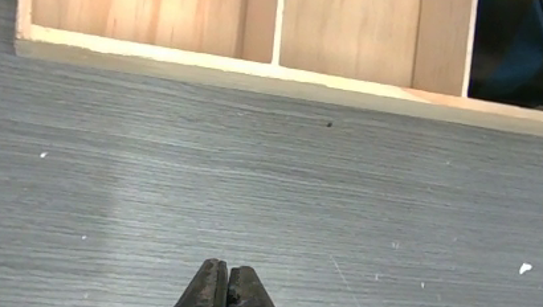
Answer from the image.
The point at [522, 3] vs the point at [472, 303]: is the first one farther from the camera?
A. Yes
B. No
B.

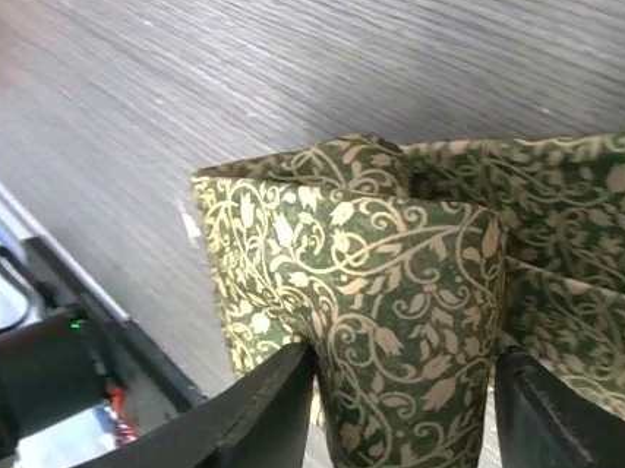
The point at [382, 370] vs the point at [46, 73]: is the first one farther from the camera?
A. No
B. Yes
A.

